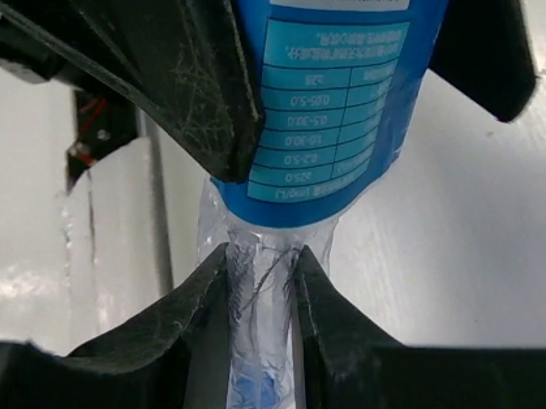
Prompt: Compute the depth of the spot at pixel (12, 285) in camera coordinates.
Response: approx. 61.1 cm

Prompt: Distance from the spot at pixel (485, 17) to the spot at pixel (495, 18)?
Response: approx. 0.3 cm

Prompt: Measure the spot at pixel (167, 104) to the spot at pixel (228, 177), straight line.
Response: approx. 1.9 cm

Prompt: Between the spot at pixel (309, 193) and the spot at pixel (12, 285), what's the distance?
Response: approx. 60.5 cm

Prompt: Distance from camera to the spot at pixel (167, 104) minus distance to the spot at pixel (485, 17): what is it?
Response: approx. -3.8 cm

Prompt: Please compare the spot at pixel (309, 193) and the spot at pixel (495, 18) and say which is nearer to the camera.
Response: the spot at pixel (309, 193)

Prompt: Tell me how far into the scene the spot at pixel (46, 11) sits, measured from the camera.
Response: approx. 11.0 cm

